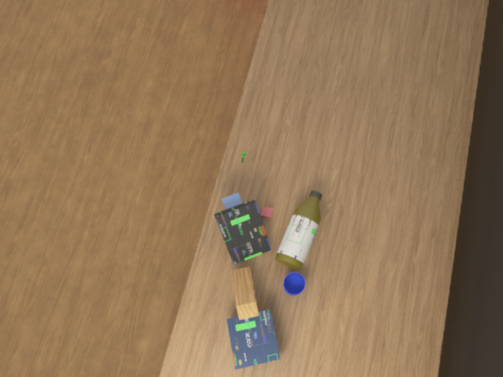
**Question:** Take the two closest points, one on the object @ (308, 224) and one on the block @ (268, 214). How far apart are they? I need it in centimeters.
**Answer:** 5.1

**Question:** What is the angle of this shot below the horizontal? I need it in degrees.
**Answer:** 73

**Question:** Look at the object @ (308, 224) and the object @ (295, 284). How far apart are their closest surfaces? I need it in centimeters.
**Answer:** 1.1

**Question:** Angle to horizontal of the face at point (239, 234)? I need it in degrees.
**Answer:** 46

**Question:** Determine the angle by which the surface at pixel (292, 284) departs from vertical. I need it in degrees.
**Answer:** 90

